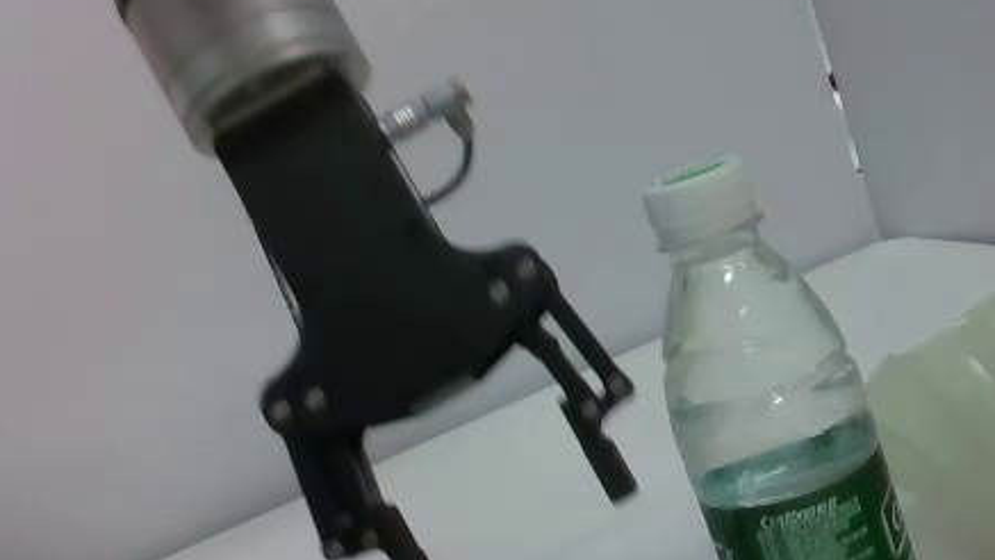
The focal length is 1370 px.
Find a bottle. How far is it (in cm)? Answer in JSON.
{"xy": [775, 435], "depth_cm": 39.5}
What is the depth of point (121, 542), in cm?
81.9
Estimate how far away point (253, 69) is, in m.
0.358
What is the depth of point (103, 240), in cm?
79.2
